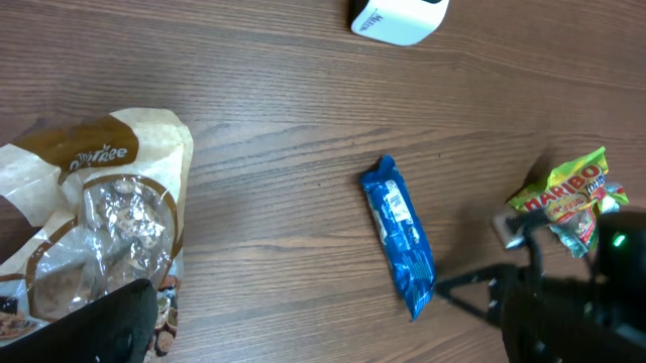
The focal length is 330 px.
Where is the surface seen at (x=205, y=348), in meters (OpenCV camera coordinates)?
(-0.118, 0.166, 0.325)

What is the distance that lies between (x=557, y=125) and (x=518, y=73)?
119mm

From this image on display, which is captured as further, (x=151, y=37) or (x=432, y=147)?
(x=432, y=147)

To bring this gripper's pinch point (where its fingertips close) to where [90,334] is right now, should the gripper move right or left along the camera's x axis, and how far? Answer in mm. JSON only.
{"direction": "left", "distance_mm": 49}

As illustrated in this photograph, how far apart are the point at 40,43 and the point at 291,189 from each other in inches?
9.58

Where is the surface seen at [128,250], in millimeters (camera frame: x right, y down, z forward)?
(-152, 53, 254)

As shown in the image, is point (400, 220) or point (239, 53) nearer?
point (239, 53)

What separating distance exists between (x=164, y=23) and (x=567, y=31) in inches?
22.93

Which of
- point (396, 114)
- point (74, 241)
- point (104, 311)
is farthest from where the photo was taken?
point (396, 114)

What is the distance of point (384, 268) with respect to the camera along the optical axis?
40.2 centimetres

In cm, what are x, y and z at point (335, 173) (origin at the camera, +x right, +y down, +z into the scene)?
(1.3, -1.0, 36.9)

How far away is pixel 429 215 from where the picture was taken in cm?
42.5

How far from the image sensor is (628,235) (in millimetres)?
285

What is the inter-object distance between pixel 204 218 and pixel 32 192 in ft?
0.435

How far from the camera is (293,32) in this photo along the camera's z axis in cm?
34.1

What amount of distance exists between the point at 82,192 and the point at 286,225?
0.181 m

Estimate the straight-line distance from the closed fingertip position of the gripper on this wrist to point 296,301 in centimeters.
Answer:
28.4

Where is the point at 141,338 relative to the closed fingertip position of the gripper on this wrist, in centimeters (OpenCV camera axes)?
(-4.7, 0.8, -0.9)

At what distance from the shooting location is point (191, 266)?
0.316m

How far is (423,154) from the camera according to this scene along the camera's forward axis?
416 millimetres

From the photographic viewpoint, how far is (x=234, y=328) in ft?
1.101

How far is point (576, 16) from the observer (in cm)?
52.0

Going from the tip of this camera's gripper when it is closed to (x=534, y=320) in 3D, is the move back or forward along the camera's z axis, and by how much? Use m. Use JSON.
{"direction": "back", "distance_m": 0.019}

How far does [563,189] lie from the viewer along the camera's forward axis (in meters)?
0.455

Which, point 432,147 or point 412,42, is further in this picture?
point 432,147

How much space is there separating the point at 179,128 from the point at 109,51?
4.00 inches

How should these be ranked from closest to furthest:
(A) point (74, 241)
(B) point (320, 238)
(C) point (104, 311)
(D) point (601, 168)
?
1. (C) point (104, 311)
2. (A) point (74, 241)
3. (B) point (320, 238)
4. (D) point (601, 168)
